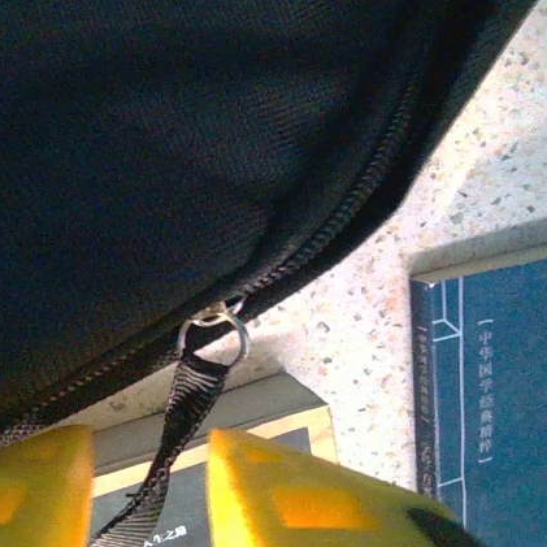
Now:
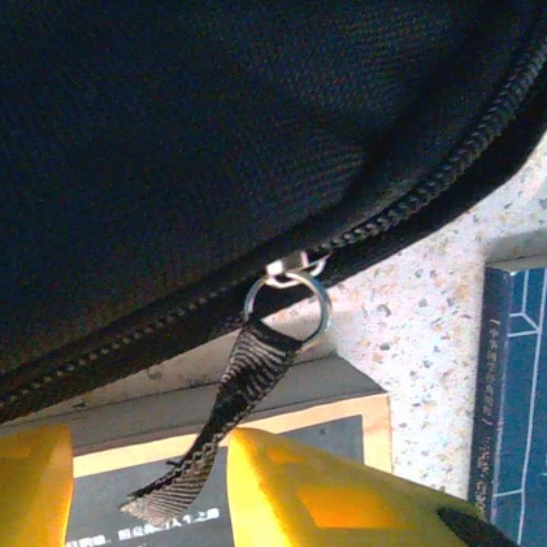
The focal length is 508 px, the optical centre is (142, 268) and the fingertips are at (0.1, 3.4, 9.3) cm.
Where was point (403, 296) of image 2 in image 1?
[339, 313]
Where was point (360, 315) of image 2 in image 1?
[302, 333]
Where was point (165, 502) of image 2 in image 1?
[126, 534]
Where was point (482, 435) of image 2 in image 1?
[423, 432]
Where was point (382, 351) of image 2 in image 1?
[325, 364]
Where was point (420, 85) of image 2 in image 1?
[312, 151]
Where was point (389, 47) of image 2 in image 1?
[286, 116]
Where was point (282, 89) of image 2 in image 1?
[198, 169]
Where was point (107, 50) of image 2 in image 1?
[42, 146]
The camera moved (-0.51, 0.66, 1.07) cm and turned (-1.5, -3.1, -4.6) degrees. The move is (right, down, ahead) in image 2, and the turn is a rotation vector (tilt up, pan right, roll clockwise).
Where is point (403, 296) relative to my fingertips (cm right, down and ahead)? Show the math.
Same point in image 1: (339, 313)
Lens distortion: small
Without the rotation = (339, 313) rotated by (1.5, 3.1, 4.6) degrees = (367, 318)
Shift in x = 367 - 403 = -36 px
Pixels from centre = 367 - 142 = 225 px
Depth = (focal length * move right - pixels from centre * move ahead) / shift = (508 * (-0.51) - 225 * 1.07) / (-36) = (-259.08 - 240.75) / (-36) = -499.83 / (-36) = 13.9 cm
Right of the camera = (x - centre x) * depth / focal length = (403 - 142) * 13.9 / 508 = 7.1 cm
Down from the camera = (y - centre y) * depth / focal length = (296 - 268) * 13.9 / 508 = 0.8 cm
Offset = (right, down, depth) - fingertips = (7.1, 0.8, 13.9) - (0.1, 3.4, 9.3) = (7.0, -2.6, 4.6) cm
Between the fingers? no
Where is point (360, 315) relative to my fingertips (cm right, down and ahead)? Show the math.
Same point in image 1: (302, 333)
Lens distortion: small
Without the rotation = (302, 333) rotated by (1.5, 3.1, 4.6) degrees = (327, 335)
Shift in x = 327 - 360 = -33 px
Pixels from centre = 327 - 142 = 185 px
Depth = (focal length * move right - pixels from centre * move ahead) / shift = (508 * (-0.51) - 185 * 1.07) / (-33) = (-259.08 - 197.95) / (-33) = -457.03 / (-33) = 13.8 cm
Right of the camera = (x - centre x) * depth / focal length = (360 - 142) * 13.8 / 508 = 5.9 cm
Down from the camera = (y - centre y) * depth / focal length = (315 - 268) * 13.8 / 508 = 1.3 cm
Offset = (right, down, depth) - fingertips = (5.9, 1.3, 13.8) - (0.1, 3.4, 9.3) = (5.8, -2.1, 4.5) cm
Between the fingers? no
